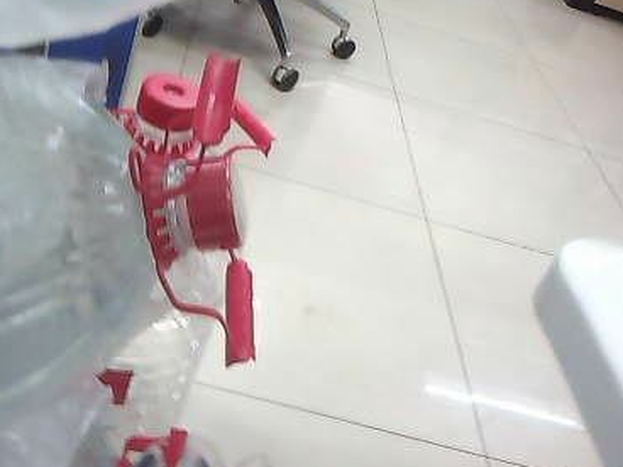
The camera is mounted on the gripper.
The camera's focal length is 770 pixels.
Prompt: Give me the range from the camera to the point at [273, 246]. A rough figure will do.
Response: Roughly 4 feet

Prompt: Depth comparison between the point at [100, 203] and the point at [346, 161]: which is farther?
Response: The point at [346, 161]

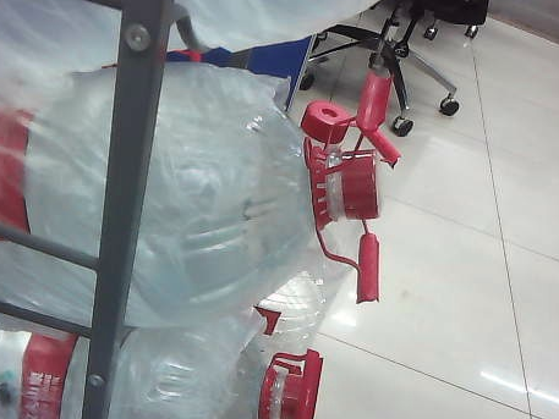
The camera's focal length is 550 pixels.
Prompt: Give me the range from the camera to the point at [152, 66]. A rough figure will do.
Response: Roughly 1 foot

Prompt: Depth comparison between the point at [394, 409] and the point at [102, 376]: which is farther?
Response: The point at [394, 409]

